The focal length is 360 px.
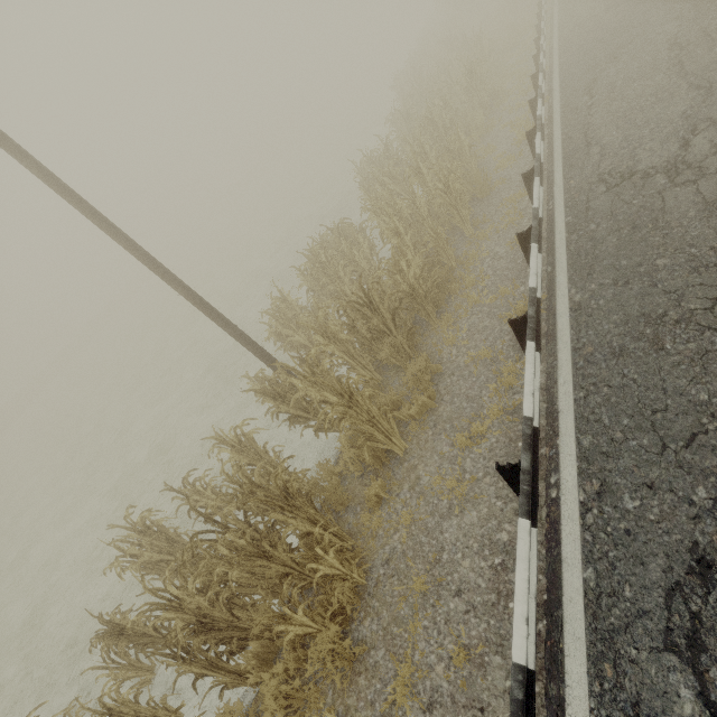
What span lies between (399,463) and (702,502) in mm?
3378

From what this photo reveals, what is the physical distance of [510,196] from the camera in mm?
8375

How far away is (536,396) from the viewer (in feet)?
13.0

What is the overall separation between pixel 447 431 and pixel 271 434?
16.5ft

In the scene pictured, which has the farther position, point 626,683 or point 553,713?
point 553,713

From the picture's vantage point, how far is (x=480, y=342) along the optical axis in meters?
6.12

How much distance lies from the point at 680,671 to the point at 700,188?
234 inches

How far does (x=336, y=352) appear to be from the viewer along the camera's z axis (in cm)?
651

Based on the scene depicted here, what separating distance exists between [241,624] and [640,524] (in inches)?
203

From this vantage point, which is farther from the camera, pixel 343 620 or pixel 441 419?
pixel 441 419

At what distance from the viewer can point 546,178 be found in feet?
26.6

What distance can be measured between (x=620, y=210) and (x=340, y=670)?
25.3 feet

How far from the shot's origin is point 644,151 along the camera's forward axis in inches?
252

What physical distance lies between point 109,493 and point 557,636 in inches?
580

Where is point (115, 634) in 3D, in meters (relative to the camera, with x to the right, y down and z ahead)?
(-3.71, 4.22, 5.48)

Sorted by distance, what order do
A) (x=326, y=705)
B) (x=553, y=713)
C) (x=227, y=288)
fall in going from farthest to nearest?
(x=227, y=288), (x=326, y=705), (x=553, y=713)

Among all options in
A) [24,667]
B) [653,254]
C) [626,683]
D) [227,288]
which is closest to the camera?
[626,683]

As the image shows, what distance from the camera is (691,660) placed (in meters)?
2.58

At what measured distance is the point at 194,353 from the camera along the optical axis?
1784cm

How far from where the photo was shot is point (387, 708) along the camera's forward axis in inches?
143
